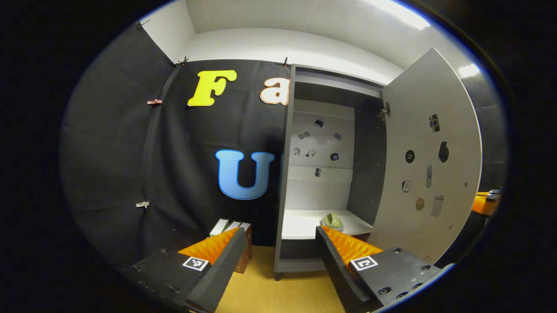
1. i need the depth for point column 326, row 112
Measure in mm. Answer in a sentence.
The distance between the lens and point column 326, row 112 is 725 mm.
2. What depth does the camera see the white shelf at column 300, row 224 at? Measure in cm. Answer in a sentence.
Relative to the camera, the white shelf at column 300, row 224 sits at a depth of 50.3 cm.
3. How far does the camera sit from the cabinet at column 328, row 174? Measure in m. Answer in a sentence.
The z-distance from the camera to the cabinet at column 328, row 174 is 0.706 m.
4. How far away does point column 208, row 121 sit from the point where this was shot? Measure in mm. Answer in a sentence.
Looking through the camera, point column 208, row 121 is about 777 mm away.
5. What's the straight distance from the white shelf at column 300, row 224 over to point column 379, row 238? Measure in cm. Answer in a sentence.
The distance separating the white shelf at column 300, row 224 and point column 379, row 238 is roughly 30.8 cm.
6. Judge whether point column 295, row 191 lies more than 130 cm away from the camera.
no
